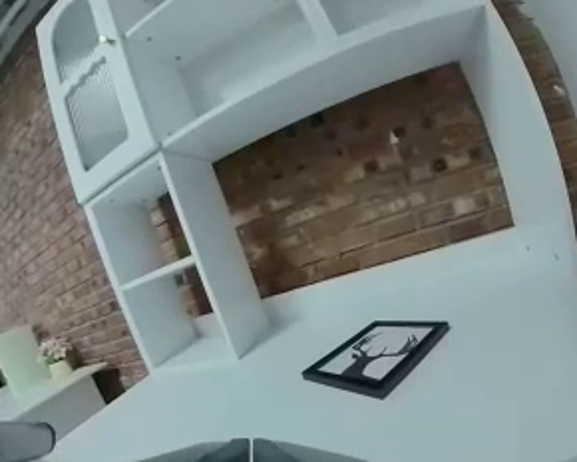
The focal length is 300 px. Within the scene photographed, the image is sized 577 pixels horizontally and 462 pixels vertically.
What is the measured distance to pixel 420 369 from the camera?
363 mm

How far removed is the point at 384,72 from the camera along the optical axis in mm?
662

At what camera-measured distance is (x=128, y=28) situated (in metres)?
0.66

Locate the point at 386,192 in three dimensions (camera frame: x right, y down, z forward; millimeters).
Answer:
(267, -109, 821)

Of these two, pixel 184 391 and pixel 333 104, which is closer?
pixel 184 391

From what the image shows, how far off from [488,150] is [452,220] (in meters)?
0.21

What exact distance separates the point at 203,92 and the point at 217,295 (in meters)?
0.59

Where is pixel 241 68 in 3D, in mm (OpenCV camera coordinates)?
(-121, -457, 813)

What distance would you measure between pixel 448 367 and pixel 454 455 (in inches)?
6.01

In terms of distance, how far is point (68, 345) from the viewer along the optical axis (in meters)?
1.16

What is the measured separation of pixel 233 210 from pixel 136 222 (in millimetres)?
297

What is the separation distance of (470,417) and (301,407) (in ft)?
0.71

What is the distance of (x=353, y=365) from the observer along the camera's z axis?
0.42 meters

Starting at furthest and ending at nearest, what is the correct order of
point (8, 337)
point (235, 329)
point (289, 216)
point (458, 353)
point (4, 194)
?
point (4, 194) → point (8, 337) → point (289, 216) → point (235, 329) → point (458, 353)

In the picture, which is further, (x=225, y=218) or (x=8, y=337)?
(x=8, y=337)

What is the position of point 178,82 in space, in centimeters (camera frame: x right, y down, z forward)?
(-30.4, -43.6, 81.4)

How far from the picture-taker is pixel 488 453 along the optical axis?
193 mm

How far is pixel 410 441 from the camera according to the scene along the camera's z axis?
242 mm

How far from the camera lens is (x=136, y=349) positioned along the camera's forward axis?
1.08 meters

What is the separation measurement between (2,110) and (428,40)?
1921mm

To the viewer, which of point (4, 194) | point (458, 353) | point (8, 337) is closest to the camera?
point (458, 353)

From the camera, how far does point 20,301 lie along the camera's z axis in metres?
1.28
